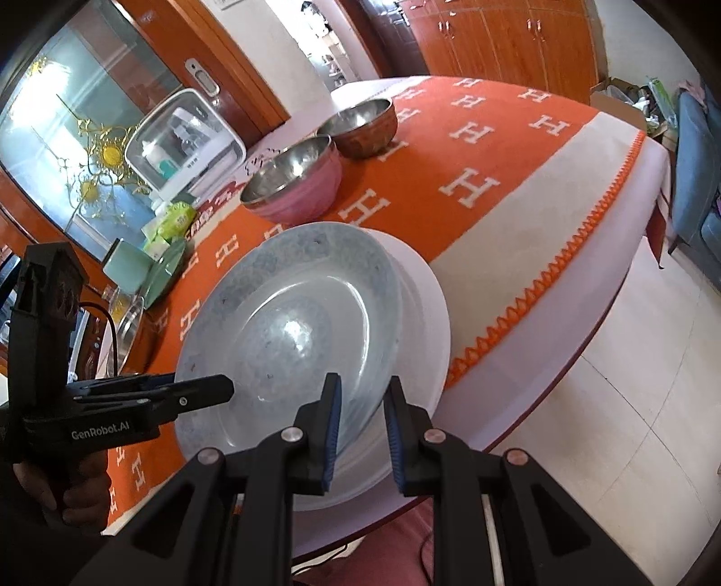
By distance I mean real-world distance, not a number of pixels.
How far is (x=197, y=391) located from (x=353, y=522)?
0.13 m

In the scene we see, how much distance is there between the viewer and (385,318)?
0.407 feet

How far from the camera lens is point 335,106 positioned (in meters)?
0.54

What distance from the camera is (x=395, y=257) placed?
0.628 ft

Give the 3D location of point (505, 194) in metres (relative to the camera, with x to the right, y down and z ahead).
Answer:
(0.125, -0.101, 0.200)

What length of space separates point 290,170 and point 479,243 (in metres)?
0.24

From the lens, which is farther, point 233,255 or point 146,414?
point 233,255

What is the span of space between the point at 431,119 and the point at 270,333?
14.10 inches

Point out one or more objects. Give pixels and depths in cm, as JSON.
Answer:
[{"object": "brown bowl", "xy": [365, 129], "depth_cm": 26.5}]

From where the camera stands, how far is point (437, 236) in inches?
8.21

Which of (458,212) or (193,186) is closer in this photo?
(458,212)

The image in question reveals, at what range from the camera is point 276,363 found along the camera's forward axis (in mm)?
161

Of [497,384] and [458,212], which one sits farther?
[458,212]

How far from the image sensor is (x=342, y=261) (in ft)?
0.53

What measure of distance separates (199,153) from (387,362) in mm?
699

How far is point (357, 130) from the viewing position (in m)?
0.26

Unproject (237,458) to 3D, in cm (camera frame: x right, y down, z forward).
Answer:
(-3.7, 4.4, 6.8)

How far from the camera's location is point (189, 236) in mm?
505
